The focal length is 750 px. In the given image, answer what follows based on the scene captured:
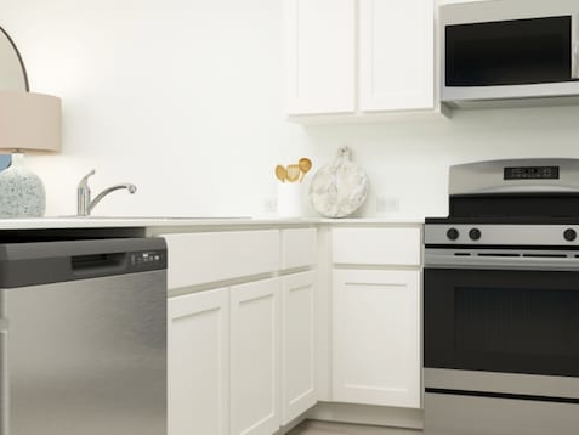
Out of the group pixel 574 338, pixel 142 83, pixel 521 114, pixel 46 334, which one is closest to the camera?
pixel 46 334

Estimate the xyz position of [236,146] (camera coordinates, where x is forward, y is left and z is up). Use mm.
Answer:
(4012, 284, 379)

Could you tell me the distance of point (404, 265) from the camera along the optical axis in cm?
329

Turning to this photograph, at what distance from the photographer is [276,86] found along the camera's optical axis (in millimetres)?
3952

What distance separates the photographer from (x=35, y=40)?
4425 mm

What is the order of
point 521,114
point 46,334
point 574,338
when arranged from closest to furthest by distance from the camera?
point 46,334, point 574,338, point 521,114

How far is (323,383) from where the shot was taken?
3.37m

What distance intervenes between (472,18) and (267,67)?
1153 mm

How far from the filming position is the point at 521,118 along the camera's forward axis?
3542mm

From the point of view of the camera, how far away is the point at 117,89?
14.0ft

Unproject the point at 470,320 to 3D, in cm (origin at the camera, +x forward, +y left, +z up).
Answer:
(313, -76, -43)

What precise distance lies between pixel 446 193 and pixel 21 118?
224 cm

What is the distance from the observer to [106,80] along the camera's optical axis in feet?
14.0

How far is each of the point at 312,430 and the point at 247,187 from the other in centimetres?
132

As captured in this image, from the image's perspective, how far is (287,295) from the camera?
9.78ft

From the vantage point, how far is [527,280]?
120 inches

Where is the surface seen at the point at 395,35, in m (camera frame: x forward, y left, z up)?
(3.41, -0.48, 0.83)

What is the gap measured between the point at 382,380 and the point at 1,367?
6.91 feet

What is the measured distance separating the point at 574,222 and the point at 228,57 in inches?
78.9

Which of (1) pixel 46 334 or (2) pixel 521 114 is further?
(2) pixel 521 114

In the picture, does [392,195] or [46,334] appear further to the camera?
[392,195]

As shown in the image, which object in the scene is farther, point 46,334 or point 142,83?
point 142,83

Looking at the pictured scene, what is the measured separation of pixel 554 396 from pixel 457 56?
1.50 meters
